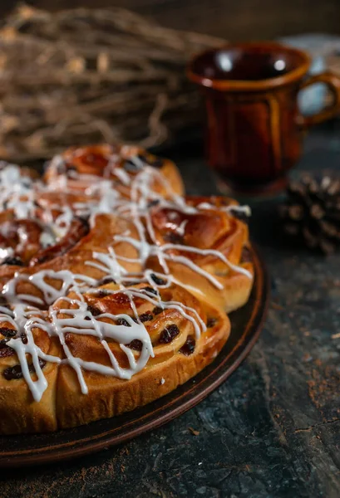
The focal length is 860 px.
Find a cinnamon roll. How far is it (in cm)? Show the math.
Location: (113, 169)
Opposite edges: (50, 164), (179, 176)
Span in the image = √((179 - 50)² + (176 - 164)²) = 130 px
Physical span ≈ 8.5 cm
Depth = focal length · physical span / span in the image = 860 · 8.5 / 130 = 56.2 cm
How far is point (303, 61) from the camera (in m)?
0.575
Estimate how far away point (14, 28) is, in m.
0.620
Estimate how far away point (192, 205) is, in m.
0.508
